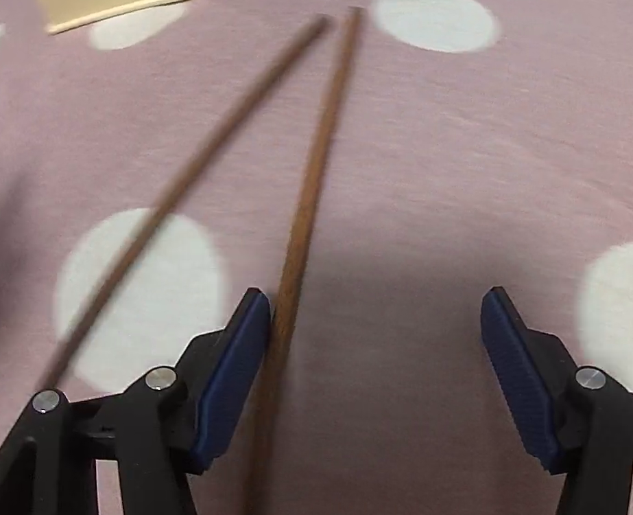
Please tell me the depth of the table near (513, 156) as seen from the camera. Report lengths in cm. 14.9
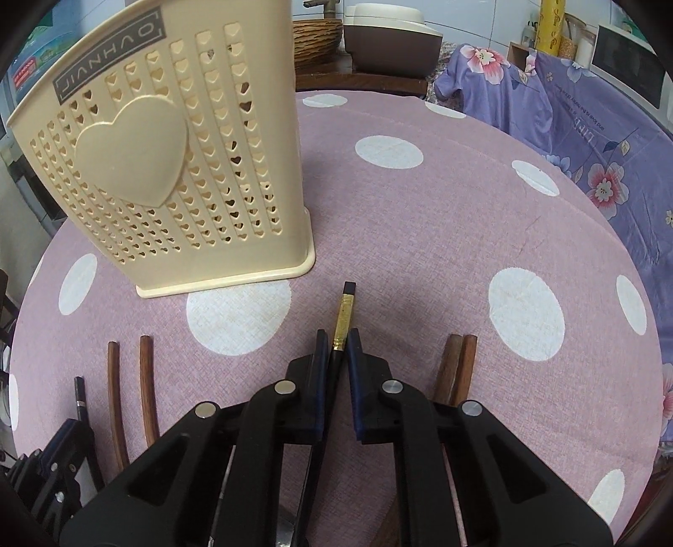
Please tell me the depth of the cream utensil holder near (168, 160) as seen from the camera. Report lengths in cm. 7.5
